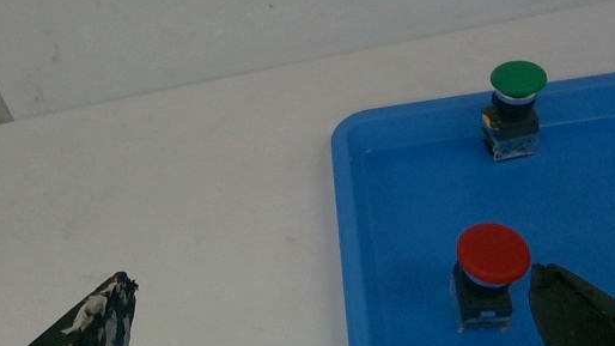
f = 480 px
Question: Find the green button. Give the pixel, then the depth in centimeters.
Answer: column 517, row 105, 35.0 centimeters

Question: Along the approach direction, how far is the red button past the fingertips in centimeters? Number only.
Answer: 11.6

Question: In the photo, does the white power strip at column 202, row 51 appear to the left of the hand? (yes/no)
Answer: no white power strip in this image

